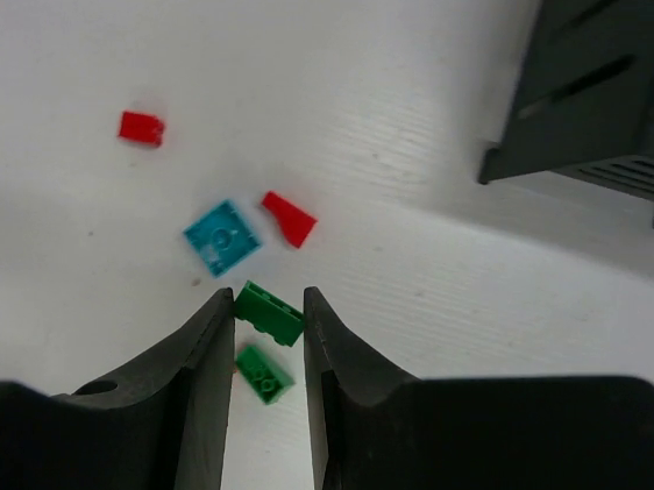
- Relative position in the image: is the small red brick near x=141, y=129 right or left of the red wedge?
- left
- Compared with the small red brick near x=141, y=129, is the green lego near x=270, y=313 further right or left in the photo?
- right
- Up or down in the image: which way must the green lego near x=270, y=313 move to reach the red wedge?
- up
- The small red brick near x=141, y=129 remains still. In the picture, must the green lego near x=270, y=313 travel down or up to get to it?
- up
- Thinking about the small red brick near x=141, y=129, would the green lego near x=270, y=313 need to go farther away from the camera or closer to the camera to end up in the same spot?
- farther
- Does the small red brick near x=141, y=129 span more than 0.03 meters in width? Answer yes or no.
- no
